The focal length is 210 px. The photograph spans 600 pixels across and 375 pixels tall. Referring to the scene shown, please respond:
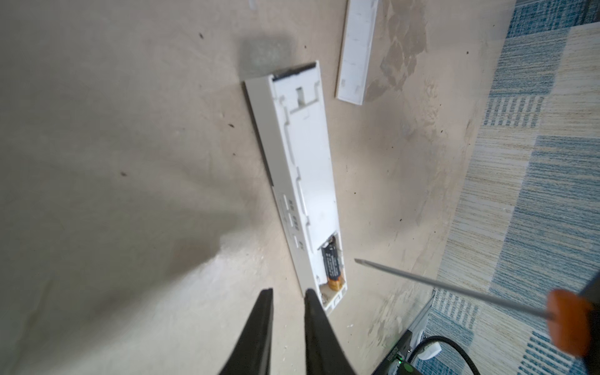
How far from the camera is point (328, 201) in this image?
0.395ft

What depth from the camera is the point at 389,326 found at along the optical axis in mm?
356

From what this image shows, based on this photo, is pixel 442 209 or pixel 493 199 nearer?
pixel 442 209

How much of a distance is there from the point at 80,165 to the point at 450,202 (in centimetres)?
59.8

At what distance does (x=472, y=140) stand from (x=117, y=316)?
2.152ft

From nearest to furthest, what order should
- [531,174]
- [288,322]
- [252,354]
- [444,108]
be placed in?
[252,354] → [288,322] → [444,108] → [531,174]

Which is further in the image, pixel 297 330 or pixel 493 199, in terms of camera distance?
pixel 493 199

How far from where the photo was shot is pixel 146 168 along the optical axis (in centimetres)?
7.8

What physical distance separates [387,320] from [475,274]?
0.394m

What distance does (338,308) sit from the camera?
210 millimetres

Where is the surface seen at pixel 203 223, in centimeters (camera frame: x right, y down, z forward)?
(-3.9, 1.9, 9.7)

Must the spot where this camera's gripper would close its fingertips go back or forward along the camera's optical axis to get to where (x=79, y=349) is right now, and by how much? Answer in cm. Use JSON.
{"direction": "back", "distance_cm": 1.7}

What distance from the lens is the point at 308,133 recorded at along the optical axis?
0.321ft

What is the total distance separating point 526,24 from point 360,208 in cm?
68.4

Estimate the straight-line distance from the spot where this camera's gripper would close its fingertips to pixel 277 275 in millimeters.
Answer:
46

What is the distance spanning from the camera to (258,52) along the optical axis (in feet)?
0.319

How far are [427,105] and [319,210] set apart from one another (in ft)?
0.737

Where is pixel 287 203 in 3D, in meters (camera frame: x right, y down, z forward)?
(-0.001, 0.011, 0.113)

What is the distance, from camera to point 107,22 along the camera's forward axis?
6.3cm

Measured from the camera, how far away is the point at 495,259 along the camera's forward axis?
521 millimetres

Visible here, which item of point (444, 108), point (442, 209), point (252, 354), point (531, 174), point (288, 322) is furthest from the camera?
point (531, 174)

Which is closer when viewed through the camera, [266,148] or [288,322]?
[266,148]

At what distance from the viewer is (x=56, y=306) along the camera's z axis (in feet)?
0.229

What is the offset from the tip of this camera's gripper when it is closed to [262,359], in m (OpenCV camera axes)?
(-0.007, 0.002, -0.028)

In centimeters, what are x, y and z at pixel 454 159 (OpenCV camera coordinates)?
(32.6, -4.0, 40.9)

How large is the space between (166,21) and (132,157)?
0.151 ft

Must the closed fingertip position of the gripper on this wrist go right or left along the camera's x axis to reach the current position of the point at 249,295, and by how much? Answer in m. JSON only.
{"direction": "left", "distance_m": 0.022}
